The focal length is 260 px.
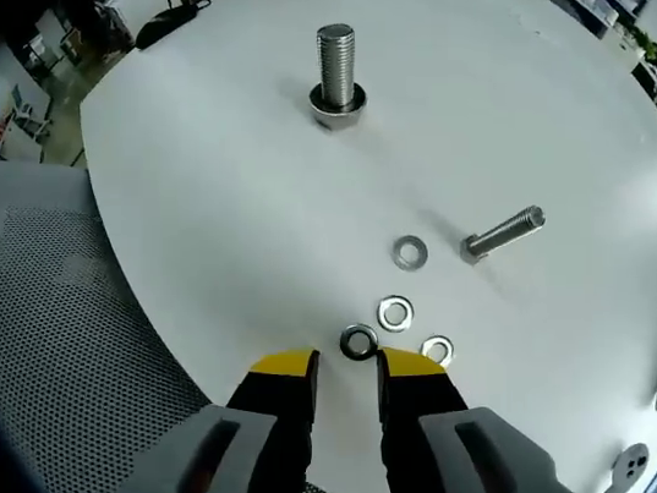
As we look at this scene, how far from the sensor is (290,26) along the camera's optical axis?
7.74 inches

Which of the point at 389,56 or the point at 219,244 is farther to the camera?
the point at 389,56

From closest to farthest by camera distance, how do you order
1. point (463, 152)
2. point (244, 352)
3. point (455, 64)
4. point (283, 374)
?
point (283, 374) → point (244, 352) → point (463, 152) → point (455, 64)

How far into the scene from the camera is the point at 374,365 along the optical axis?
0.402ft

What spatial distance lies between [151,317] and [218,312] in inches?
2.11

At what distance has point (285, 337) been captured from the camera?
0.129 m

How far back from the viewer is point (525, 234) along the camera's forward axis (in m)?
0.083

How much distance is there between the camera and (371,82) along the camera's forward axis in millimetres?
166

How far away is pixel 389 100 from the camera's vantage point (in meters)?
0.161

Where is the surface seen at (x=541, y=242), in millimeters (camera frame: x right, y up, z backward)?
(142, 1, -130)

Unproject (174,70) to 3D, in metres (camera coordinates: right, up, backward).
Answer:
(-0.171, 0.188, -0.195)

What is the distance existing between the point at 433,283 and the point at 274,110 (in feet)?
0.507

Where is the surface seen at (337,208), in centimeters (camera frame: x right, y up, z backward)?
(0.5, 2.1, -14.3)

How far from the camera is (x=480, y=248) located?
120mm

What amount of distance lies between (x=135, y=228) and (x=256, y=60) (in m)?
0.175

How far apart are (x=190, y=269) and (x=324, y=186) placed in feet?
0.313

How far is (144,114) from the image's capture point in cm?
18.0

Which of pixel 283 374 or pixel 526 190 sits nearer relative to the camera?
pixel 283 374

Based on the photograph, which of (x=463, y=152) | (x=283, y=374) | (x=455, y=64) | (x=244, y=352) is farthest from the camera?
(x=455, y=64)

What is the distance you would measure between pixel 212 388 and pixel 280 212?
112mm

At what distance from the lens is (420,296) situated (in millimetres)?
129

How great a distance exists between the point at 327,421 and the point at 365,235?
0.105m

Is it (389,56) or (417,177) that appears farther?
(389,56)
